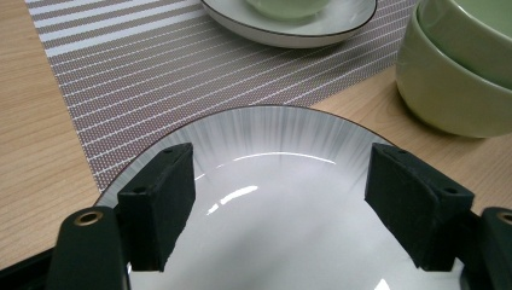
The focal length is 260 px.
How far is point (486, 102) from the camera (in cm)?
15.5
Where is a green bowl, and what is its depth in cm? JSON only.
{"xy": [459, 103], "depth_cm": 16.6}
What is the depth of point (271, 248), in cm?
14.5
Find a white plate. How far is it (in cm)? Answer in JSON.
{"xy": [333, 25], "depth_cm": 26.3}
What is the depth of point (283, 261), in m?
0.14
